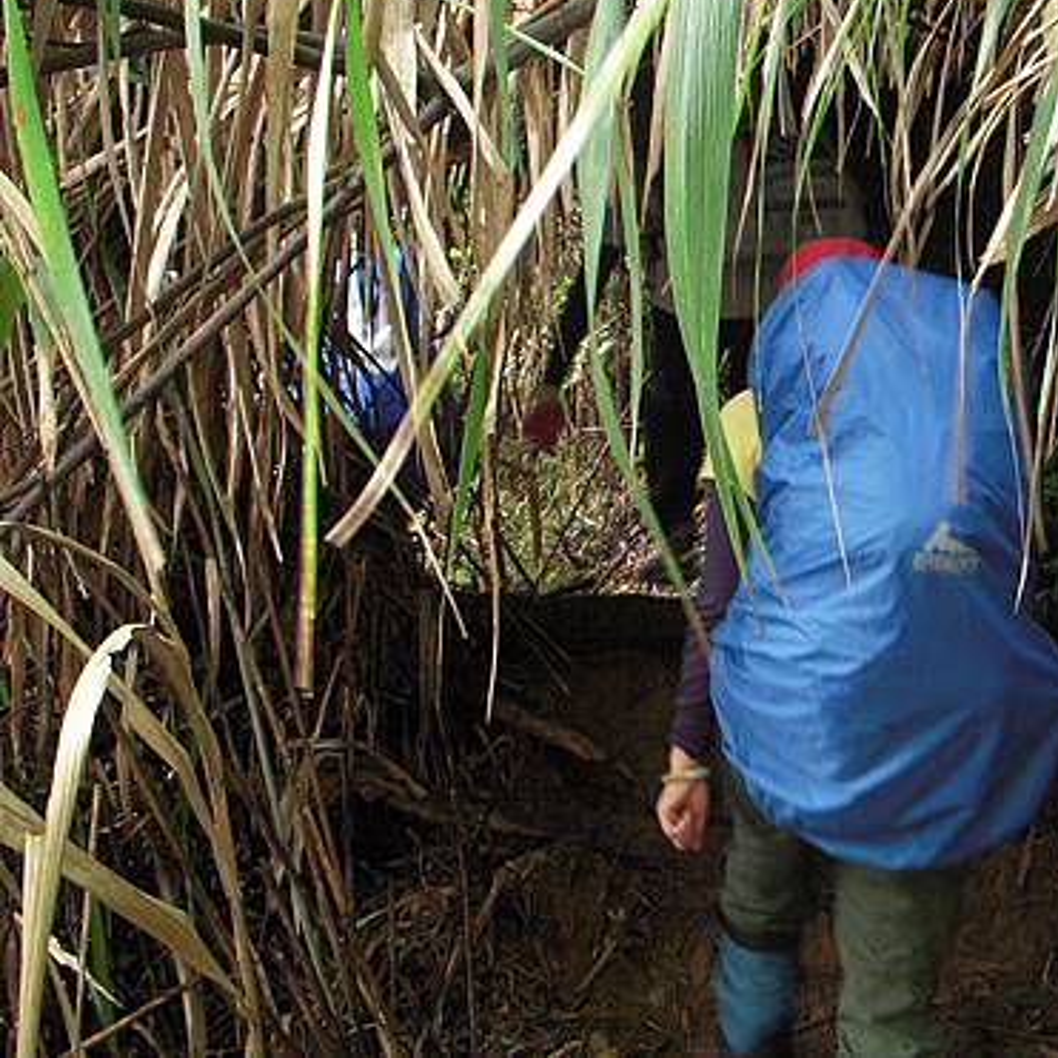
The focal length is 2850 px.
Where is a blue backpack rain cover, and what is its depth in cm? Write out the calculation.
Location: (891, 583)
Opposite edges: (874, 263), (902, 868)
Apparent size = sqrt((902 - 874)^2 + (868 - 263)^2) = 606 px
Actual size ≈ 77.0 cm
Distance = focal length * actual size / apparent size = 2850 * 77.0 / 606 = 362.1 cm
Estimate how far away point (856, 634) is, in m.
3.579
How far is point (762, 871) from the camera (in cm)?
412.0
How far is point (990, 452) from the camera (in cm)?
362.8
